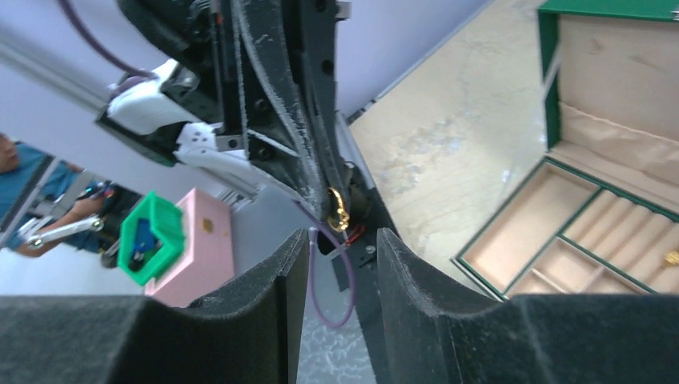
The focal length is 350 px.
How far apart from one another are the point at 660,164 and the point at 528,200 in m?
0.123

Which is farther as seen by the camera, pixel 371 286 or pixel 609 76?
pixel 371 286

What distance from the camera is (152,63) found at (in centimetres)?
63.6

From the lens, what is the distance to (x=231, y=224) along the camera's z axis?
0.880 metres

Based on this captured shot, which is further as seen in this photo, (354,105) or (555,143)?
(354,105)

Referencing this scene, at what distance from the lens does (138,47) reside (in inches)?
24.07

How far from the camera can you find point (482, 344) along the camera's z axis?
43mm

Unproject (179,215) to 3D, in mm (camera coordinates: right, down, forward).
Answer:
(-385, 41, 802)

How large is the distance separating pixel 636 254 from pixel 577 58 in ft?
0.600

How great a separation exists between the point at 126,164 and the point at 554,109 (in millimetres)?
840

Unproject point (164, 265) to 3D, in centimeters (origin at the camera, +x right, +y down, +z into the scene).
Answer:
(-37.5, 14.0, 71.4)

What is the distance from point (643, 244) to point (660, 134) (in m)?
0.098

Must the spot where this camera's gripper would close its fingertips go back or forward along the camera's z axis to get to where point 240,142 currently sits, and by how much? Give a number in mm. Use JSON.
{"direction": "forward", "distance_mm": 70}

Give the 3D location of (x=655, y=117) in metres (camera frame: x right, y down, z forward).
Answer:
(0.256, -0.067, 0.284)

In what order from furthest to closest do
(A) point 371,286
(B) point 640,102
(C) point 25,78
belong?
1. (C) point 25,78
2. (A) point 371,286
3. (B) point 640,102

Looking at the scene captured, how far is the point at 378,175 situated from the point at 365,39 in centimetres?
28.5

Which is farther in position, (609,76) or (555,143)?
(555,143)

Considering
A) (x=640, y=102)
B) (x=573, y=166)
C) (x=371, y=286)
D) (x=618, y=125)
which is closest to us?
(x=640, y=102)

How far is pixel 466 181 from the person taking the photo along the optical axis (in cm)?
51.8

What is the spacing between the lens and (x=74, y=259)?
1939 mm

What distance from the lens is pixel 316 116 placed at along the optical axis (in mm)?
179

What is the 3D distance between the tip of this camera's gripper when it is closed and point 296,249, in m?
0.039

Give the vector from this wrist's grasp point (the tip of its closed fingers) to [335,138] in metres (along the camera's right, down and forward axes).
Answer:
(-0.004, -0.046, 0.028)

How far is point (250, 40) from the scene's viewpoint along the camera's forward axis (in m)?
0.172

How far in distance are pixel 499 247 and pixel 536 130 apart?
193 millimetres

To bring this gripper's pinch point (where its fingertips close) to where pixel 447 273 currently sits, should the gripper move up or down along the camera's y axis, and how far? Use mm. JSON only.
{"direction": "down", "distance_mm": 88}

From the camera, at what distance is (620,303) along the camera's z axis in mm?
34
